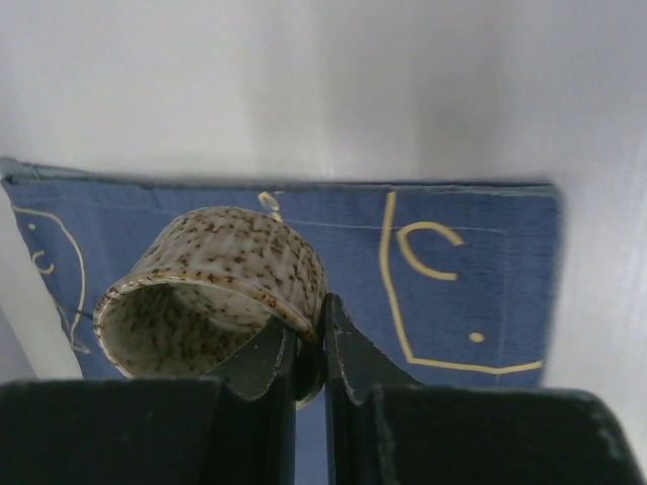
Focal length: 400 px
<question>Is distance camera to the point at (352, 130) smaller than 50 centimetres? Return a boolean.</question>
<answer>True</answer>
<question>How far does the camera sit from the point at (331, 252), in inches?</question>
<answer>The point at (331, 252) appears at a camera distance of 9.8 inches.</answer>
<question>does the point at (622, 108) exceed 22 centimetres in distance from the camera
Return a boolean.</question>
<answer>False</answer>
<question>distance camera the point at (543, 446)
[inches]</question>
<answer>Measured from the camera, the point at (543, 446) is 1.2 inches away.</answer>
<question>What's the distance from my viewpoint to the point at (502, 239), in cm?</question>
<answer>From the viewpoint of this photo, the point at (502, 239) is 19.3 centimetres away.</answer>
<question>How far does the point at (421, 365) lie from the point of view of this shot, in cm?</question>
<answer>The point at (421, 365) appears at a camera distance of 24.8 centimetres.</answer>
